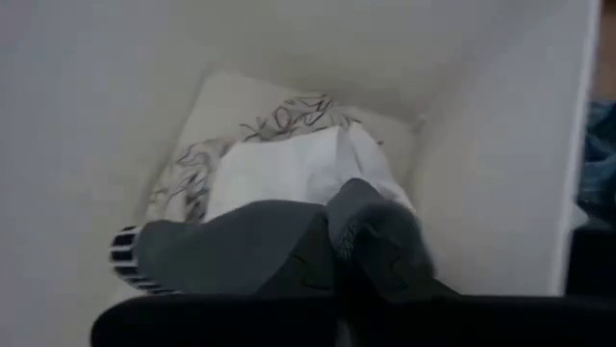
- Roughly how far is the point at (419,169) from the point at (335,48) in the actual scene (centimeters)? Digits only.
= 13
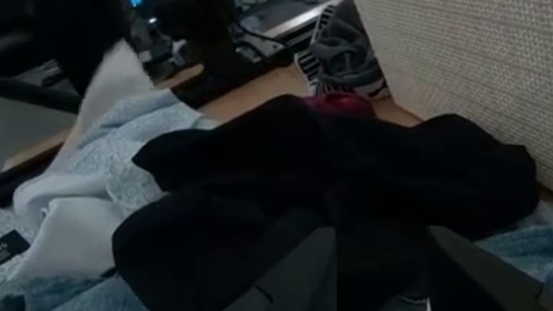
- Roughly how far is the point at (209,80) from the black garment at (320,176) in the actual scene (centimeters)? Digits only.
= 49
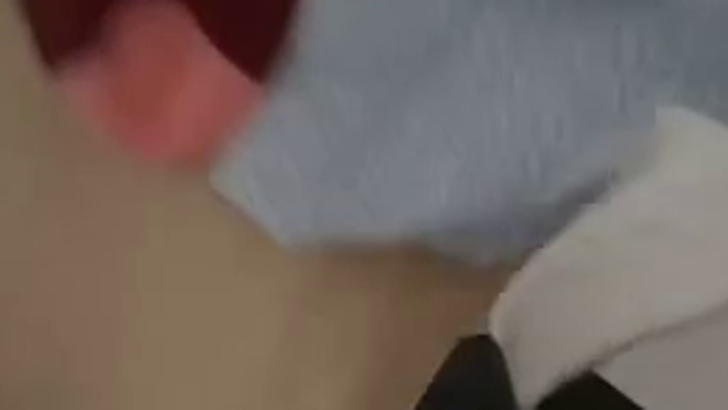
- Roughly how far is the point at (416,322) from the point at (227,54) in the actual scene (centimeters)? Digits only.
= 8
